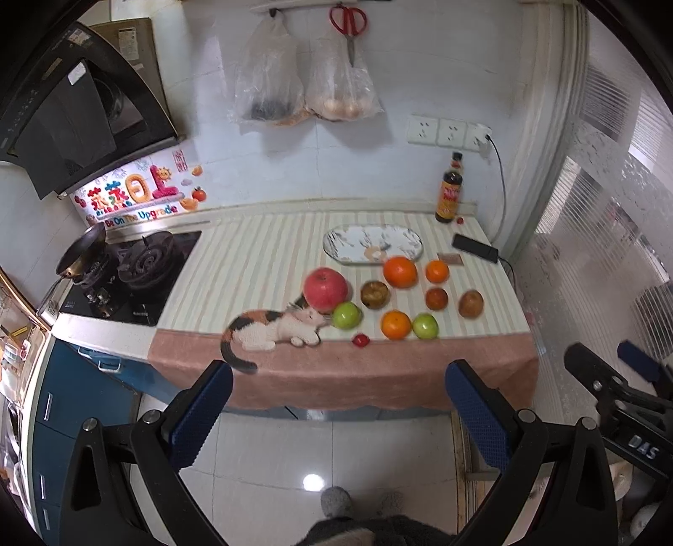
comparing the plate at pixel (372, 243) and the orange at pixel (396, 325), the one that's actually smaller is the orange.
Looking at the image, the small red fruit at pixel (361, 340) is positioned relative to the plate at pixel (372, 243) in this vertical direction: down.
Looking at the image, the orange at pixel (396, 325) is positioned relative to the plate at pixel (372, 243) in this vertical direction: down.
